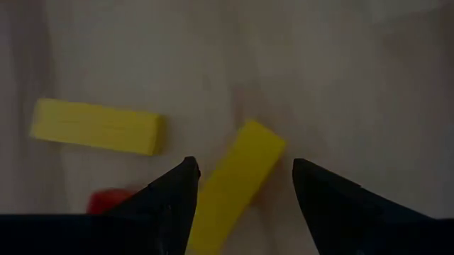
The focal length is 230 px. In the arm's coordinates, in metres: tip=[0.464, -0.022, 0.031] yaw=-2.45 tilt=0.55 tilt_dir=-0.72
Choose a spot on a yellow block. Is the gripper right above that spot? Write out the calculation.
Yellow block: at (96, 126)
Going straight down, the gripper lands at: (250, 169)
Gap right in the picture ~ -0.087 m
Gap up in the picture ~ 0.025 m
Picture right, in the arm's axes = (cos(yaw), sin(yaw)) = (cos(-2.45), sin(-2.45)) = (-0.770, -0.638)
Picture up, in the arm's axes = (-sin(yaw), cos(yaw)) = (0.638, -0.770)
Move = gap right * picture right + gap up * picture up = -0.087 * (-0.770, -0.638) + 0.025 * (0.638, -0.770) = (0.083, 0.036) m
Target = tip + move = (0.464, -0.022) + (0.083, 0.036) = (0.547, 0.014) m
Distance to move = sqrt(0.083**2 + 0.036**2) = 0.090 m
Lined up (within 0.02 m)? 0.090 >= 0.02, so no
